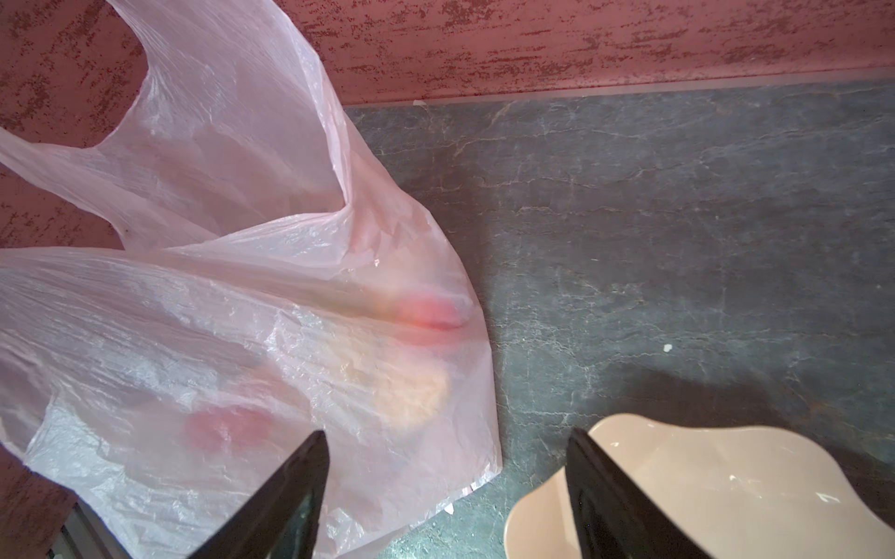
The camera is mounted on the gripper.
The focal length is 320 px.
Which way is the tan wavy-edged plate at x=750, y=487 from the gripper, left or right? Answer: right
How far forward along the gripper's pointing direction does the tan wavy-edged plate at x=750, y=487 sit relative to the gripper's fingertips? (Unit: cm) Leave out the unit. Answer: 6.0
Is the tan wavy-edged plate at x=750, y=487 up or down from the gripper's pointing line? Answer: down
